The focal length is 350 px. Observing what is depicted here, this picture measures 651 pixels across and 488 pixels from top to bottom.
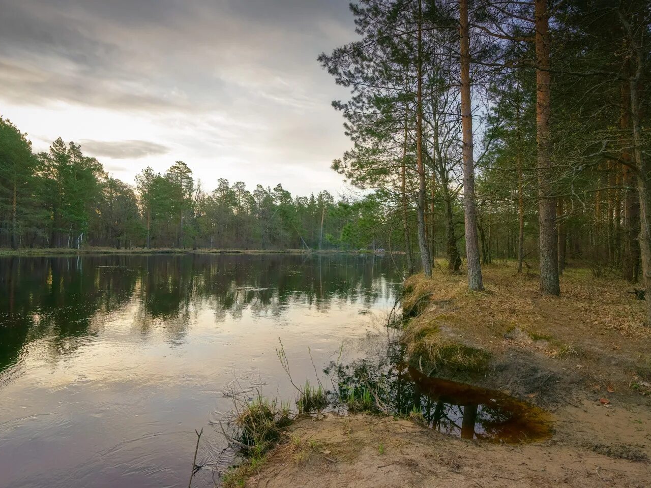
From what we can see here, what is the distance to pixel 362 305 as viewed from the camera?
55.0 ft

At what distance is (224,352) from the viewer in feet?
31.2

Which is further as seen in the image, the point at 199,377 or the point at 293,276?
the point at 293,276

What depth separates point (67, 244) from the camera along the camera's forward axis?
55.6 metres

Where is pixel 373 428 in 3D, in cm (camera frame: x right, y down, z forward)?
(65, 251, 474)

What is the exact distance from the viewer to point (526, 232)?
23.2 meters

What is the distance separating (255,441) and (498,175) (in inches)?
288

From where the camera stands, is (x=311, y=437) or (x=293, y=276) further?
(x=293, y=276)

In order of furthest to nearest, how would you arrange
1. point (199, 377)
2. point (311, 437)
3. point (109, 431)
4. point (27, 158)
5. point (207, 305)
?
point (27, 158) → point (207, 305) → point (199, 377) → point (109, 431) → point (311, 437)

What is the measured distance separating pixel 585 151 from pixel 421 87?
8451mm

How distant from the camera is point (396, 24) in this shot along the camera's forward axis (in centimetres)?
1017

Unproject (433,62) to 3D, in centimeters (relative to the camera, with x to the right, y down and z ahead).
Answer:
(350, -591, 1136)

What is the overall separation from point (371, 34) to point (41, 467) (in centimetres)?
1186

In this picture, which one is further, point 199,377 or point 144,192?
point 144,192

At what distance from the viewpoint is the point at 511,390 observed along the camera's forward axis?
6.29 m

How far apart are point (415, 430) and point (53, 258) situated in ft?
152

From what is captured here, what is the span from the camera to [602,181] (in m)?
14.1

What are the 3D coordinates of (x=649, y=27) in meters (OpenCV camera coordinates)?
(7.99, -5.34, 8.55)

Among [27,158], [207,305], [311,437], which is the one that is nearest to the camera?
[311,437]

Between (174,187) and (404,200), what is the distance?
5986 centimetres

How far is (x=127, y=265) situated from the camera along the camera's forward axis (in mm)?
34454

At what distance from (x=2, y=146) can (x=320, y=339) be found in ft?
166

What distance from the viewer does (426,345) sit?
7.72 metres
